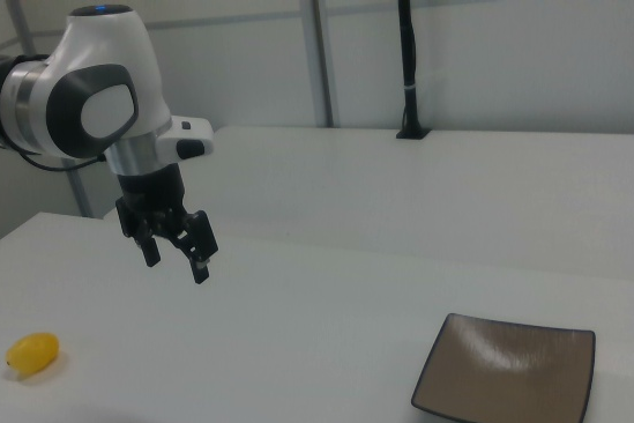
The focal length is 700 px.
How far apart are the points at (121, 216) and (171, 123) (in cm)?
17.0
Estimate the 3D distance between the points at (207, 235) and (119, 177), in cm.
12.6
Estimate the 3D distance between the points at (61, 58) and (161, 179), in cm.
18.3
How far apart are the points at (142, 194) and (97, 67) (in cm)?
17.0
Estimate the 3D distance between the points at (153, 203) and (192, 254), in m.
0.083
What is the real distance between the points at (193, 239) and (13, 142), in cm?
23.5
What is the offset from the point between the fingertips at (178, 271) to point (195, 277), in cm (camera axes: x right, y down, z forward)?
2.7, 0.9, -3.9
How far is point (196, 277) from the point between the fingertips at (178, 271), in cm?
5.1
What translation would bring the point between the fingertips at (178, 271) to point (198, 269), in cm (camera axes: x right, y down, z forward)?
3.1, -0.1, -4.5
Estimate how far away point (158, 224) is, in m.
0.877
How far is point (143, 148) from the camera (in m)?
0.798
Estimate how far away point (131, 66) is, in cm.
74.8
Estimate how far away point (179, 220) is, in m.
0.866
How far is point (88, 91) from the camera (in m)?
0.694
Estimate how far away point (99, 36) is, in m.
0.720
